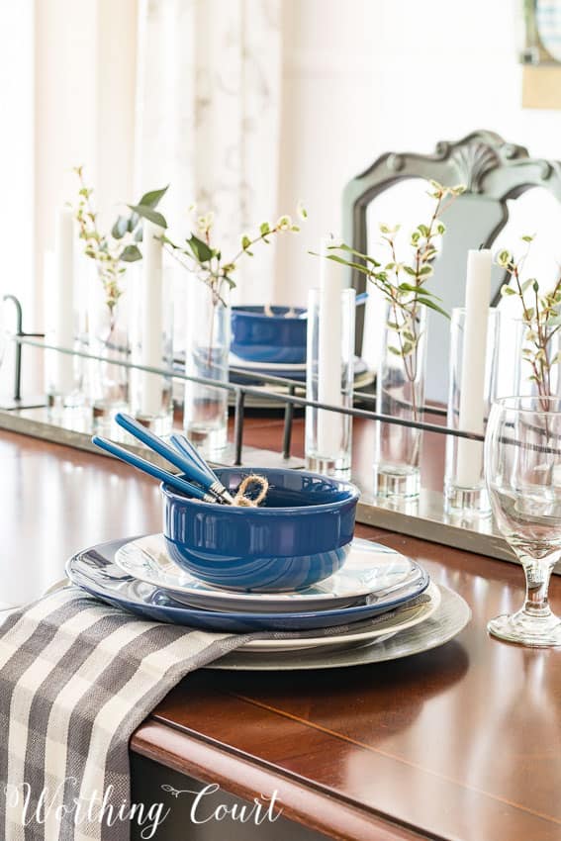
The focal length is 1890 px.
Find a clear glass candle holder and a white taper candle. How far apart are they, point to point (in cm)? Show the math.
Clear glass candle holder: at (470, 414), depth ≈ 181.2 cm
White taper candle: at (474, 367), depth ≈ 181.1 cm
Offset in the image plane ≈ 4.5 cm
Depth offset = 181.2 − 181.1 = 0.1 cm
Distance = √(offset in the image plane² + depth offset²) = √(4.5² + 0.1²) = 4.5 cm
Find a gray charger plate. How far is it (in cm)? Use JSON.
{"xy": [363, 654], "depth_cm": 141.9}
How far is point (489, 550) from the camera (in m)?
1.727
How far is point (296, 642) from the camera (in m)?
1.402
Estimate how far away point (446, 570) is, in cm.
168.2
